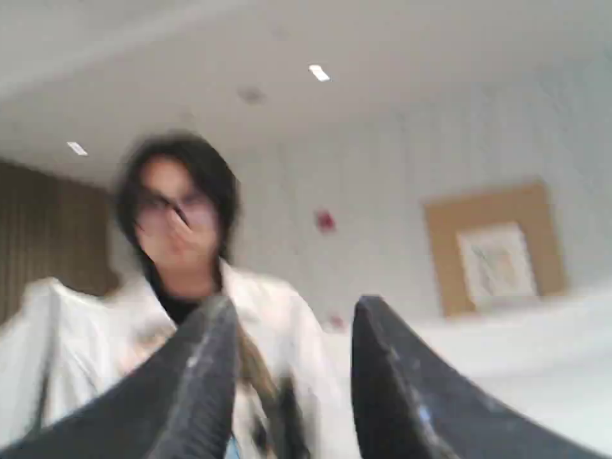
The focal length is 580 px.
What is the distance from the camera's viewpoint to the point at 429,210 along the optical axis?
173.29 inches

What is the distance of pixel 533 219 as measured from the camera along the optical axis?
411.8 centimetres

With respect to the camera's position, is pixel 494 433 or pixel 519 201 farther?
pixel 519 201

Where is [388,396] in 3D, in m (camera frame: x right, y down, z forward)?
(0.012, 0.024, 0.088)

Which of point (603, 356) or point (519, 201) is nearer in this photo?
point (603, 356)

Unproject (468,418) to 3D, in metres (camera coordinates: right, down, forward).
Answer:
(0.020, 0.023, 0.074)

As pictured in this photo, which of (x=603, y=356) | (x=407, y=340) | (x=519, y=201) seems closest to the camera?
(x=407, y=340)

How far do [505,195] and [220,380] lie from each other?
14.337 ft

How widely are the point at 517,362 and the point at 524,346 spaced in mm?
40

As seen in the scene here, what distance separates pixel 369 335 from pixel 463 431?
33mm

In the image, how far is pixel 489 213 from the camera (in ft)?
13.907

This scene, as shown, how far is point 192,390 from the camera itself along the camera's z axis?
80mm

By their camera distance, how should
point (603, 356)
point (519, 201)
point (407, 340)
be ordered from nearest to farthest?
1. point (407, 340)
2. point (603, 356)
3. point (519, 201)

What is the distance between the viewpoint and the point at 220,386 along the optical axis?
0.099 m

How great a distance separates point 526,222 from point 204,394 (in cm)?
433.1

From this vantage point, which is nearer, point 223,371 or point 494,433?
point 494,433

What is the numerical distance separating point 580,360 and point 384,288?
312.0 centimetres

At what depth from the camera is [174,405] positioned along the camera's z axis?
0.247 ft

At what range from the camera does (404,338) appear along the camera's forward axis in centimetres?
9.9

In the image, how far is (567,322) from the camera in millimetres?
1336

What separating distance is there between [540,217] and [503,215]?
0.801ft

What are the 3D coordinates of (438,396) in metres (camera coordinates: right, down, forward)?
(0.018, 0.022, 0.080)

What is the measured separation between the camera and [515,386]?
4.406ft
